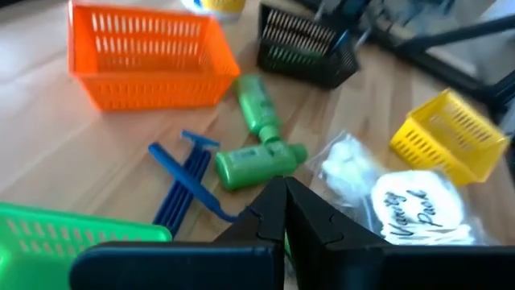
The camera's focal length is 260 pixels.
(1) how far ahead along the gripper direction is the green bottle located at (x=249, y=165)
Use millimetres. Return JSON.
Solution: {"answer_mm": 135}
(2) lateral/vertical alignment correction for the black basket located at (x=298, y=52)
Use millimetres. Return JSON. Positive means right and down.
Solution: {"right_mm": 41, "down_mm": -55}
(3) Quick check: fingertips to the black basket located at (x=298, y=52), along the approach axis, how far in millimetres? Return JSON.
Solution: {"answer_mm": 282}
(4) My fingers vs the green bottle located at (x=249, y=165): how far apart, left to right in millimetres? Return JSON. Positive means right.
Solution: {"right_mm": -20}
